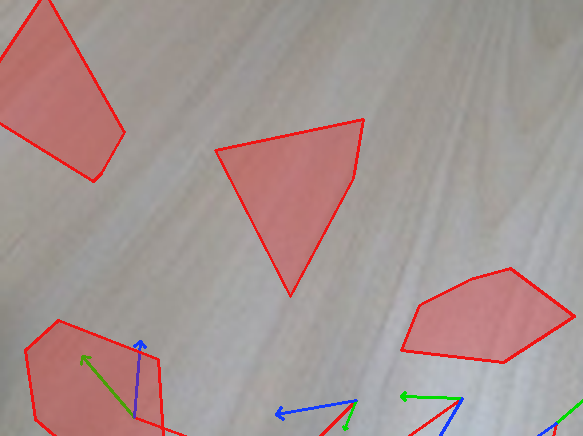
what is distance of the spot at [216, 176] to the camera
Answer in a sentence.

The camera is separated from the spot at [216, 176] by 20.9 cm.

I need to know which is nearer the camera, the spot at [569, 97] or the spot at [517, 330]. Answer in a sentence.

Of the spot at [569, 97] and the spot at [517, 330], the camera is closer to the spot at [517, 330].

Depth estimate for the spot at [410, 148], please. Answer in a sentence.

Measured from the camera, the spot at [410, 148] is 23.3 cm away.

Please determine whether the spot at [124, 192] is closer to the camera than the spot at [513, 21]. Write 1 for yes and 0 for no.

1

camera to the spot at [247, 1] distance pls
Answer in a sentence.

As far as I can tell, the spot at [247, 1] is 25.4 cm from the camera.

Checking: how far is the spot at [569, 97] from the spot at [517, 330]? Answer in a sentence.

The distance separating the spot at [569, 97] and the spot at [517, 330] is roughly 9.0 cm.

